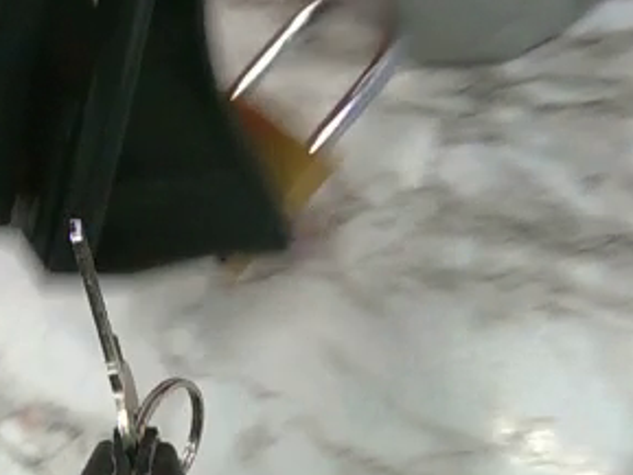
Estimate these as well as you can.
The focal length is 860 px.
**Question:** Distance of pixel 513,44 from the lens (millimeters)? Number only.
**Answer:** 323

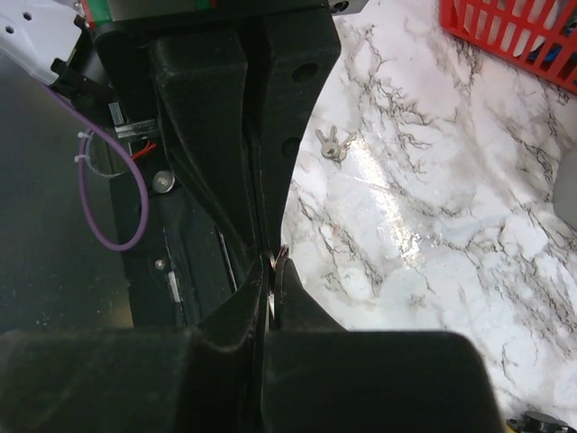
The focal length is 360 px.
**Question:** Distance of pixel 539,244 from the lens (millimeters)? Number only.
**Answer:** 327

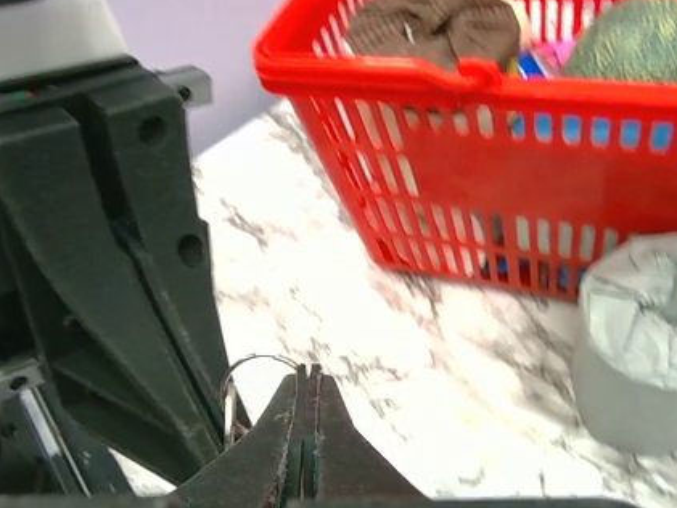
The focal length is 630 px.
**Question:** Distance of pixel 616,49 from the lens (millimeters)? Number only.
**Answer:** 467

